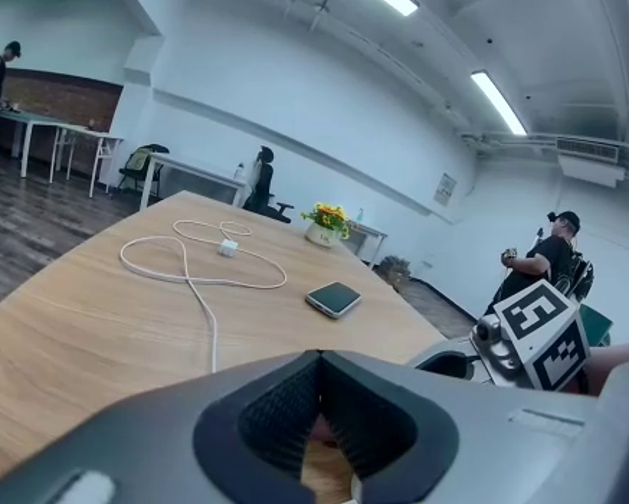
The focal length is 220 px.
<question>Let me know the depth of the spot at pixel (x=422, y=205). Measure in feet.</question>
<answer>Depth: 12.1 feet.</answer>
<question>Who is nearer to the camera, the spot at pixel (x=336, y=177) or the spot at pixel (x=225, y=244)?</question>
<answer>the spot at pixel (x=225, y=244)</answer>
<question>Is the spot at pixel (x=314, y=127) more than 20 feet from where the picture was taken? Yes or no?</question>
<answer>no</answer>
